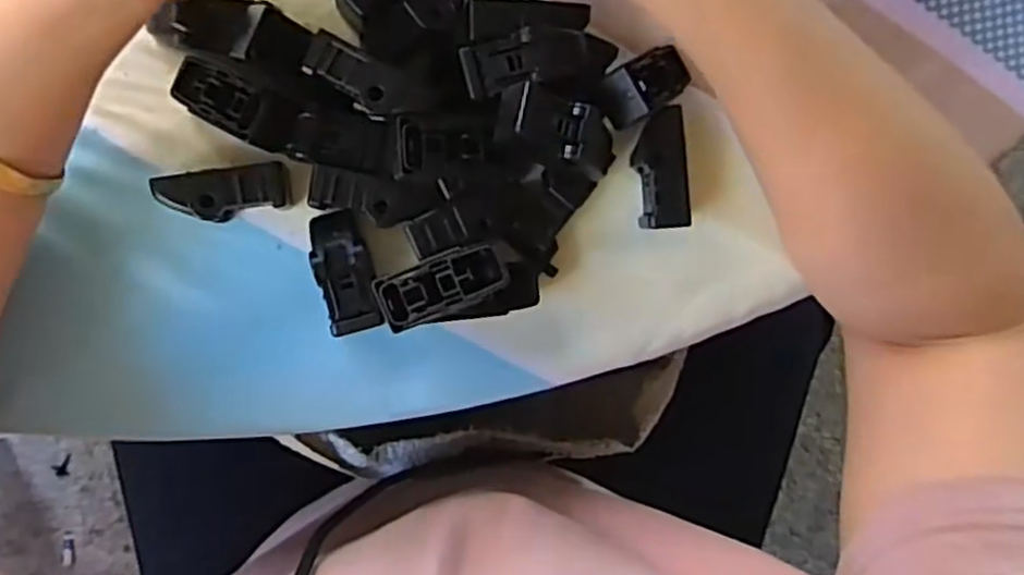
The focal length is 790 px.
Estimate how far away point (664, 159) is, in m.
0.317
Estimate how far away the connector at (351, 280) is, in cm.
31.6
